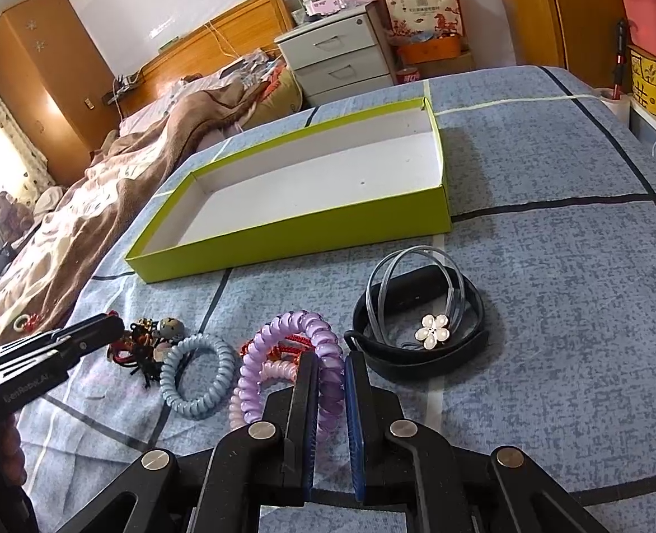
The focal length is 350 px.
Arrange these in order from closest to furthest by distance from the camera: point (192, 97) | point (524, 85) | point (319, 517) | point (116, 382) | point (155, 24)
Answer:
point (319, 517), point (116, 382), point (524, 85), point (192, 97), point (155, 24)

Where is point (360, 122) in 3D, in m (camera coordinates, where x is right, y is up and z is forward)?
(0.031, 0.135, 0.303)

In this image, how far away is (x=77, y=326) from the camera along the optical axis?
0.672ft

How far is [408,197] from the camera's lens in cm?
18.2

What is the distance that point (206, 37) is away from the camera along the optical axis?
61.39 inches

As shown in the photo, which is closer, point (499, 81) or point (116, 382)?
point (116, 382)

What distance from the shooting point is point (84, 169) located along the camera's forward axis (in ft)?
6.41

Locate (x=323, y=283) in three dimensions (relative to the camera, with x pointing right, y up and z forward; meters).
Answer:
(-0.003, -0.010, 0.209)

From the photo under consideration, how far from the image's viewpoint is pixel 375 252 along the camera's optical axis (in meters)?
0.21

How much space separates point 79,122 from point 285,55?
1.58 metres

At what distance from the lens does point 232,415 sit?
133 mm

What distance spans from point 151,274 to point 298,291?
158mm

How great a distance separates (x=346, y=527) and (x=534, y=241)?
16.9 centimetres

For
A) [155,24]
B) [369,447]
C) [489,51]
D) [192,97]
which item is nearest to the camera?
[369,447]

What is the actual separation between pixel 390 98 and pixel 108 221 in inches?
28.25

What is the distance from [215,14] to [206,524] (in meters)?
2.21

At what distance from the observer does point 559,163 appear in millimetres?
198

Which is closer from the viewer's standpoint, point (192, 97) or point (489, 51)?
point (192, 97)

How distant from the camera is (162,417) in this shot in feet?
0.59

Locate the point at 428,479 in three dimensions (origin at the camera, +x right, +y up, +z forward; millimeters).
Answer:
(20, -41, 56)

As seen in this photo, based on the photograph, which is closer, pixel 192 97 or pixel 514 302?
pixel 514 302

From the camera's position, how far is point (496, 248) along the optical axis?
17.5 cm

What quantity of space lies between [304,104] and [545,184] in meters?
1.40
